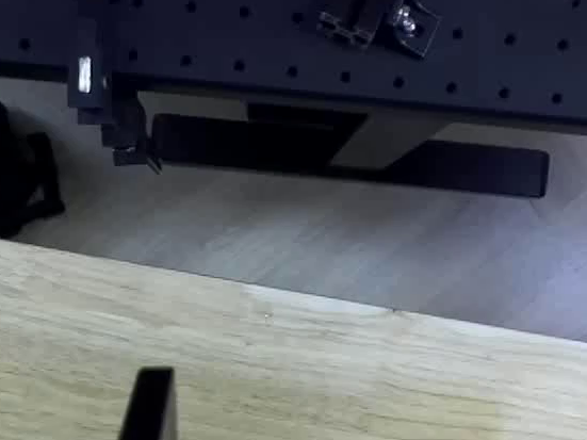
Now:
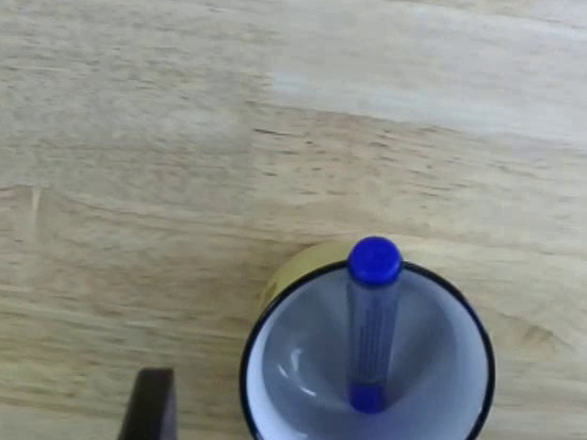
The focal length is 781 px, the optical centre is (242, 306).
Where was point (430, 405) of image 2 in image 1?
out of view
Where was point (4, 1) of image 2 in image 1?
hidden
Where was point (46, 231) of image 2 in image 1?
out of view
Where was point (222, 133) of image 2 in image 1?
out of view
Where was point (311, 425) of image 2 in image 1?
out of view
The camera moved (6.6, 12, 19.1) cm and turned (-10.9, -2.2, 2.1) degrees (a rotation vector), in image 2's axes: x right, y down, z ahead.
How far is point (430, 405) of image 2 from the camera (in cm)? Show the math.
In image 1: out of view, so can't triangulate
Depth ≈ 34.6 cm
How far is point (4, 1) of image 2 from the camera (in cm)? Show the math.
In image 1: hidden, so can't triangulate
Depth ≈ 35.0 cm
